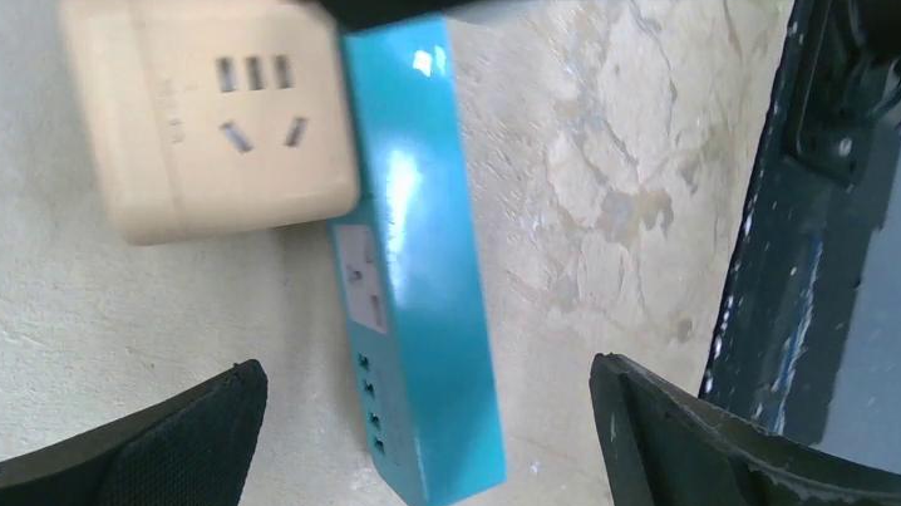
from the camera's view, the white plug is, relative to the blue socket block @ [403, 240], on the left.
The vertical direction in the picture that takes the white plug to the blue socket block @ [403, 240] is down.
